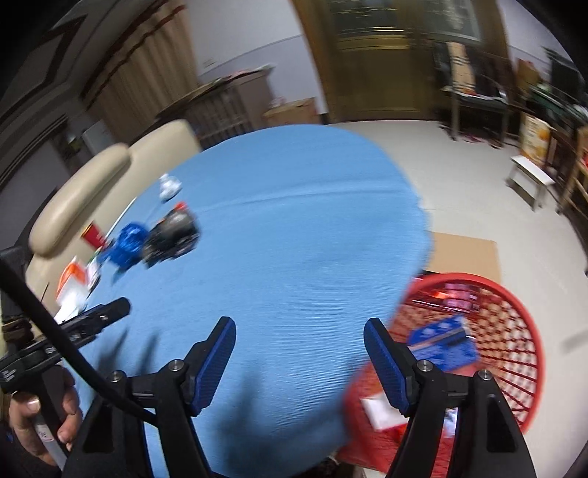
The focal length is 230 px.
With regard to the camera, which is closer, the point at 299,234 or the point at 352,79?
the point at 299,234

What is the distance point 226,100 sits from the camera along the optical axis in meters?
1.66

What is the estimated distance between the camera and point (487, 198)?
965mm

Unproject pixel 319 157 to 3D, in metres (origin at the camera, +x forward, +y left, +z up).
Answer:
(0.393, -0.043, 0.190)

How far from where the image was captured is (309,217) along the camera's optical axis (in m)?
0.28

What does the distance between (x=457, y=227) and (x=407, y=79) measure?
185.6 cm

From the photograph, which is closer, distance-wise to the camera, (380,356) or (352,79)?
(380,356)

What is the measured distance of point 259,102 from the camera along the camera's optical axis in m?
1.87

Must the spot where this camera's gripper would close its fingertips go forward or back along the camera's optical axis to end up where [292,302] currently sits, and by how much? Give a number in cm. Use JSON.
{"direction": "forward", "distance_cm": 8.3}

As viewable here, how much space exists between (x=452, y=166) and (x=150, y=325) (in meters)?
1.81

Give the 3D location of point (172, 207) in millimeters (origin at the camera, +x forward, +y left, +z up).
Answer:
(458, 288, 119)

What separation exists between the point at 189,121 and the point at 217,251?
2385 mm

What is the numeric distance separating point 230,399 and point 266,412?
0.121 feet

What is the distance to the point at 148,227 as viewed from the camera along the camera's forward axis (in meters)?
0.44

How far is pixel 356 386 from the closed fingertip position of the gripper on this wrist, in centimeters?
8.4

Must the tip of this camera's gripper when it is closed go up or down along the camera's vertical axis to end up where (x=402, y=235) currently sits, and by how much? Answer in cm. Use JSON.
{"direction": "up", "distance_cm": 6.3}

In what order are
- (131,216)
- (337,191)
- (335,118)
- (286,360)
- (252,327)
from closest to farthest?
(286,360), (252,327), (337,191), (131,216), (335,118)

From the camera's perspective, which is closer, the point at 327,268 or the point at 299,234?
the point at 327,268

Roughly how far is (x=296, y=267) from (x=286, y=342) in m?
0.08

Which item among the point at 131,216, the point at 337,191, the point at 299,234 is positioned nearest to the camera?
the point at 299,234

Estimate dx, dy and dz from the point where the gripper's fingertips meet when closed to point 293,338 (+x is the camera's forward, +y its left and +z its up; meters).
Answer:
(0.059, 0.004, -0.032)

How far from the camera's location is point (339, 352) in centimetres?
16.9

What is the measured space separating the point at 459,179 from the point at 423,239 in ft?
4.53

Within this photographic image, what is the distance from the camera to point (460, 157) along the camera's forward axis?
1278 millimetres

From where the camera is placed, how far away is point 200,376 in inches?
2.70

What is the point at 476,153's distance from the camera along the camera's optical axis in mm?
1262

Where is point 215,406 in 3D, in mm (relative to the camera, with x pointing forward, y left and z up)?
(162, 72, -131)
